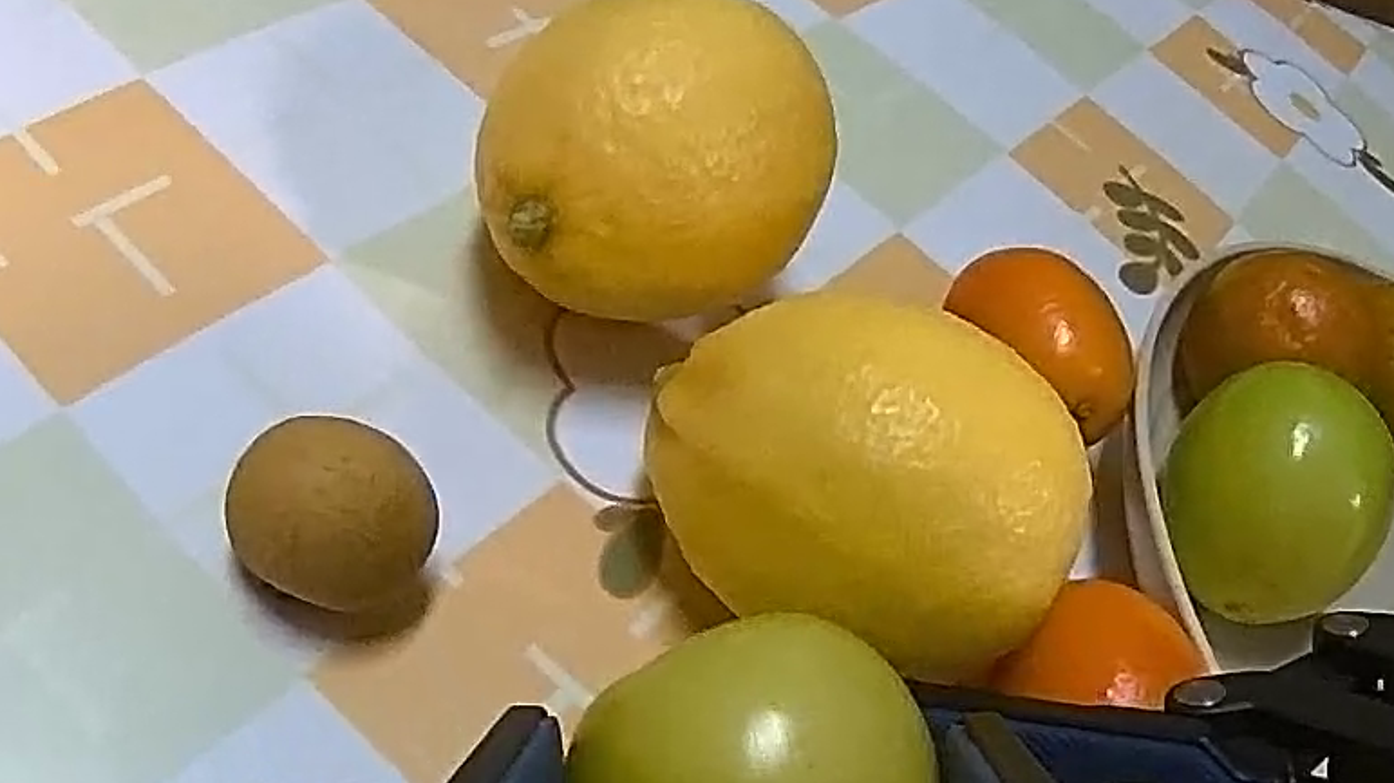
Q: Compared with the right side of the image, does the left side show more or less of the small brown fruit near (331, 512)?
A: more
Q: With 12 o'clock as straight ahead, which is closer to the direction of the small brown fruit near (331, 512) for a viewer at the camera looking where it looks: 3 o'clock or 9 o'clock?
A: 9 o'clock
